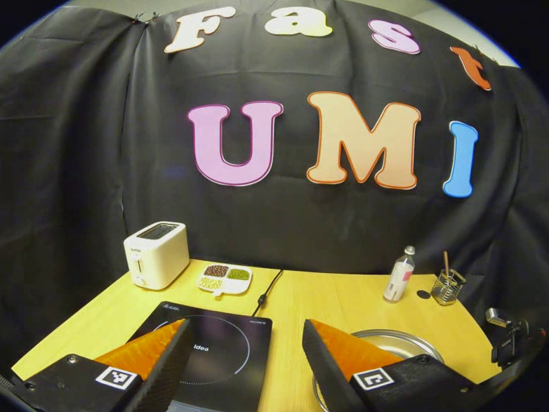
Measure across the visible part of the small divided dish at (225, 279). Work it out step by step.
Physical size ≈ 15.9 cm
Edges: (198, 278), (251, 281)
Apparent size = √((251 − 198)² + (281 − 278)²) = 53 px
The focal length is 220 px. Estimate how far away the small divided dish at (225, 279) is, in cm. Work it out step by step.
Depth = focal length × physical size / apparent size = 220 × 15.9 / 53 = 66.0 cm
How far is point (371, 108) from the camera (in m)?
0.478
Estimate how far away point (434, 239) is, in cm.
57.0
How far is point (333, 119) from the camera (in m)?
0.516
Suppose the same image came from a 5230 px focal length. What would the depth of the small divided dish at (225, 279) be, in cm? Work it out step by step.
Depth = focal length × physical size / apparent size = 5230 × 15.9 / 53 = 1569.0 cm
